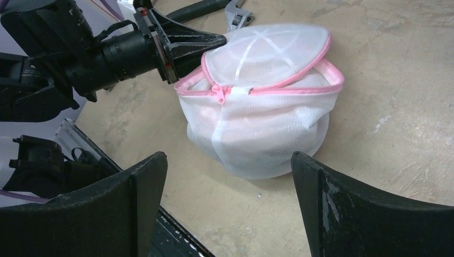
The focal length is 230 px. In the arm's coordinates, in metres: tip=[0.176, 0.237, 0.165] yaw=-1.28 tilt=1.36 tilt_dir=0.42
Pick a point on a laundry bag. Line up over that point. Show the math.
Laundry bag: pixel (257, 96)
Where the gripper would land: (300, 192)
Error right in the picture ≈ -0.003 m
Error up in the picture ≈ 0.079 m
Picture right, in the arm's axes = (cos(yaw), sin(yaw)) = (cos(-1.28), sin(-1.28)) = (0.287, -0.958)
Picture up, in the arm's axes = (-sin(yaw), cos(yaw)) = (0.958, 0.287)
Move = error right × picture right + error up × picture up = -0.003 × (0.287, -0.958) + 0.079 × (0.958, 0.287) = (0.075, 0.026) m
Target = tip + move = (0.176, 0.237) + (0.075, 0.026) = (0.251, 0.263) m
Length of the move = √(0.075² + 0.026²) = 0.079 m
Already lined up (within 0.02 m)? 0.079 ≥ 0.02, so no
